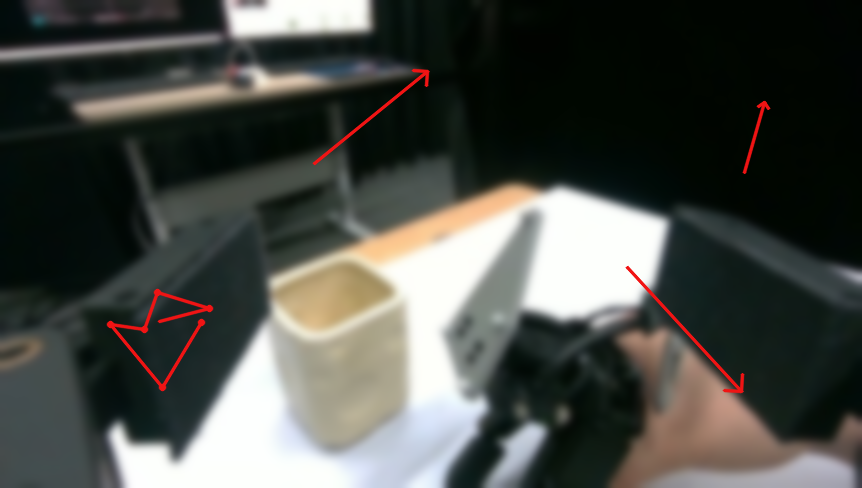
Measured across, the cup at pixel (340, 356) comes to 9.7 cm.
